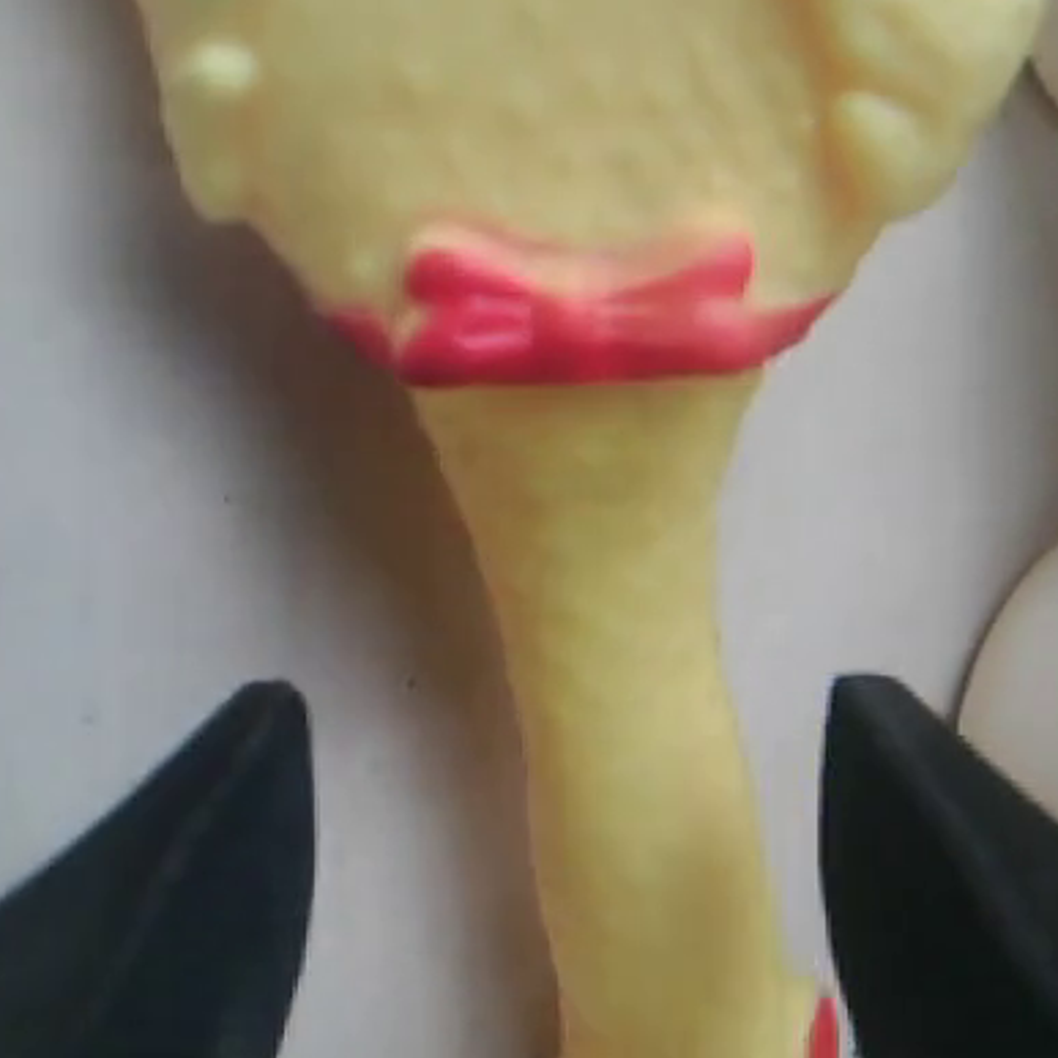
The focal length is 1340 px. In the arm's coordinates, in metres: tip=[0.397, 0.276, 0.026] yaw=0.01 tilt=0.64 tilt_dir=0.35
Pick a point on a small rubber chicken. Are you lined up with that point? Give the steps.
Small rubber chicken: at (570, 97)
Spot straight below the gripper: (329, 634)
Error right in the picture ≈ -0.003 m
Error up in the picture ≈ 0.058 m
Picture right, in the arm's axes = (cos(yaw), sin(yaw)) = (cos(0.01), sin(0.01)) = (1.000, 0.010)
Picture up, in the arm's axes = (-sin(yaw), cos(yaw)) = (-0.010, 1.000)
Move = error right × picture right + error up × picture up = -0.003 × (1.000, 0.010) + 0.058 × (-0.010, 1.000) = (-0.004, 0.058) m
Goal = tip + move = (0.397, 0.276) + (-0.004, 0.058) = (0.393, 0.334) m
Length of the move = √((-0.004)² + 0.058²) = 0.058 m
Lined up (within 0.02 m)? 0.058 ≥ 0.02, so no
